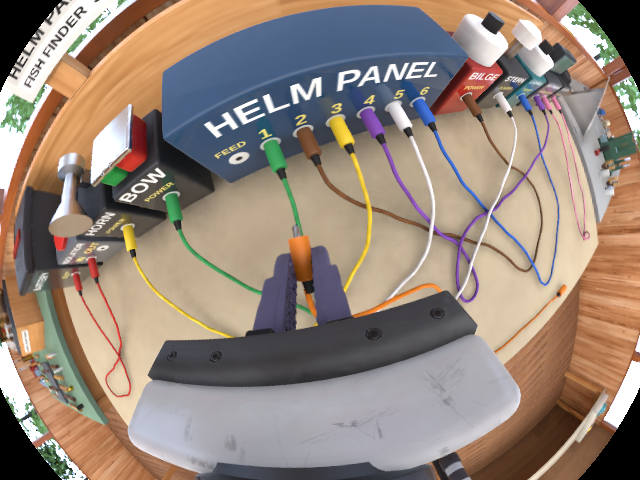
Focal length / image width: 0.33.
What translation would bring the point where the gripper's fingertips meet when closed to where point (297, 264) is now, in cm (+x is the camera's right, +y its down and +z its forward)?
(-0.3, 0.1, -1.0)

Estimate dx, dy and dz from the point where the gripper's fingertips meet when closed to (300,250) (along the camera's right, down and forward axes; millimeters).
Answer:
(-1, -9, -11)

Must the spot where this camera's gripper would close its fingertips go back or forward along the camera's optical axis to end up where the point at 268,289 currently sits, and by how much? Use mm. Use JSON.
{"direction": "back", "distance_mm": 42}

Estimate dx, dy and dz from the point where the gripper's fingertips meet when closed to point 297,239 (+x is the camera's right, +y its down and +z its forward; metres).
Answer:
(-0.003, -0.016, -0.010)

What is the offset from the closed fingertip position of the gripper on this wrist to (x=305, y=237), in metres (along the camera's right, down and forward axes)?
(0.002, -0.017, -0.008)

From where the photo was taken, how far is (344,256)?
0.769 feet

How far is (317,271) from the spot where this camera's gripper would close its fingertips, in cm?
3.6

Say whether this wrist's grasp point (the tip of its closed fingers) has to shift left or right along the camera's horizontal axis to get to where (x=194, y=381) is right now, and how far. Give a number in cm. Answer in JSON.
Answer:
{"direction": "left", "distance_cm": 2.7}

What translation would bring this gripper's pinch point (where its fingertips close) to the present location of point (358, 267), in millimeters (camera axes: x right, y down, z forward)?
(52, 13, 70)

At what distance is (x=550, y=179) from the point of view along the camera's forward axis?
22.6 centimetres

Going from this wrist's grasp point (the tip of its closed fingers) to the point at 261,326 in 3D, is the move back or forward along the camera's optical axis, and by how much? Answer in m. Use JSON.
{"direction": "back", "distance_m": 0.068}

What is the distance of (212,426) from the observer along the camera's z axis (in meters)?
0.033

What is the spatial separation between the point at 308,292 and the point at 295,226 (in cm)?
4.7

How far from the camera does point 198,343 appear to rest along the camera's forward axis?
0.062 m

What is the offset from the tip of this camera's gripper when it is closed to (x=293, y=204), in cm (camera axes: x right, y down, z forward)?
(-1.2, -4.8, 3.9)

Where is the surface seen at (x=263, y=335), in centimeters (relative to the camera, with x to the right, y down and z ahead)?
(-1.8, 3.1, 6.3)

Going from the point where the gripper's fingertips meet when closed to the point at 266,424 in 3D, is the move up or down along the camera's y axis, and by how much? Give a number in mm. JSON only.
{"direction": "down", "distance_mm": 26}

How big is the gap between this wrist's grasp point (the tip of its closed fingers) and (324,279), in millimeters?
47

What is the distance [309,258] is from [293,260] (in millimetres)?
11

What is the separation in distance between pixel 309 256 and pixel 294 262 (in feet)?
0.036
